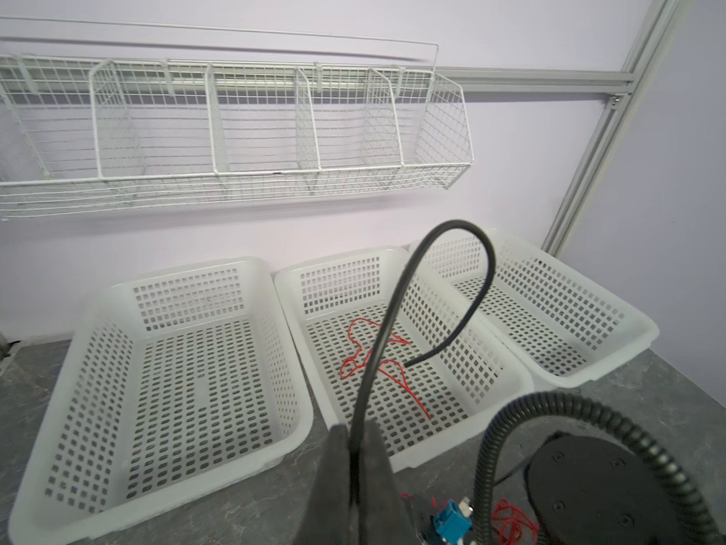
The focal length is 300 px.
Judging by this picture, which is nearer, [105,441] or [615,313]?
[105,441]

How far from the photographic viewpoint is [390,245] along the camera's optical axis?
0.68m

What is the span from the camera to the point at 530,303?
65.8 cm

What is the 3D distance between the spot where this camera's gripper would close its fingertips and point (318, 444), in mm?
366

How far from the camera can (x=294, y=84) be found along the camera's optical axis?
424 millimetres

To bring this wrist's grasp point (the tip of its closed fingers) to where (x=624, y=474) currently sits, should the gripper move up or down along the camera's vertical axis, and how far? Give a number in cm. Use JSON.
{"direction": "down", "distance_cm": 4.9}

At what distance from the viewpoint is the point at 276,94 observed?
43.6 cm

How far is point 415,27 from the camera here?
0.46m

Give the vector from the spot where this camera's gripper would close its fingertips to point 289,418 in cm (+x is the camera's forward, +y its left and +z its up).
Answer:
(28.5, 8.6, -12.0)

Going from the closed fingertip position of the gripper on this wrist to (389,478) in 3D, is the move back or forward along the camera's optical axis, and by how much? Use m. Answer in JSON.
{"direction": "back", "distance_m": 0.023}

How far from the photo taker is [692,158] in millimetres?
573

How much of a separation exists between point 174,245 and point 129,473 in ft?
1.04

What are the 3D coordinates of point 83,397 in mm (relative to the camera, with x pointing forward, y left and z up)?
(352, 336, -140)

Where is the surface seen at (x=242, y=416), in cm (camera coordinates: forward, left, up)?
(42.6, 17.1, -19.0)

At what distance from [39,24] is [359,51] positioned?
0.38 m

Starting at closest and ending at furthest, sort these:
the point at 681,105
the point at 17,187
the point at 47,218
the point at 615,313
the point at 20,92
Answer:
the point at 17,187 < the point at 20,92 < the point at 47,218 < the point at 615,313 < the point at 681,105

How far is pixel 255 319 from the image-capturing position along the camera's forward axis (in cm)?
56.1

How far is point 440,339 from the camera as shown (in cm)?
52.2

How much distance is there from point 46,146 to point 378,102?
1.537 ft

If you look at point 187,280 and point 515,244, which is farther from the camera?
point 515,244

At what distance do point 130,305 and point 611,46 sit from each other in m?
0.95

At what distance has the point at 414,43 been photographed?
46.9cm

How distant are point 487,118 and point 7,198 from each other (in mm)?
687

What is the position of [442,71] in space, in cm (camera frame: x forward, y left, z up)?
(48.0, -12.3, 29.3)

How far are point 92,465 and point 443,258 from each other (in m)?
0.64

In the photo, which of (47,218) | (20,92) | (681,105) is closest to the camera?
(20,92)

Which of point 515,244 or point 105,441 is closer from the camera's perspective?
point 105,441
